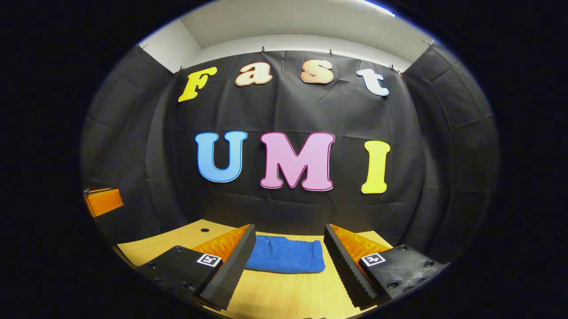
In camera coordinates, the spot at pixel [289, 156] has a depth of 671 millimetres.
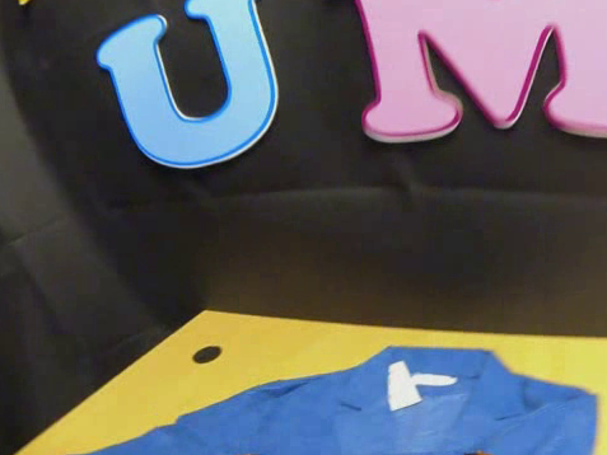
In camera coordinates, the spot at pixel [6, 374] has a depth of 696 millimetres.
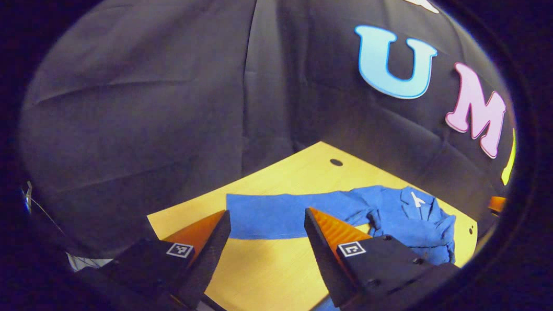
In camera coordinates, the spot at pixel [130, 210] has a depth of 446 millimetres.
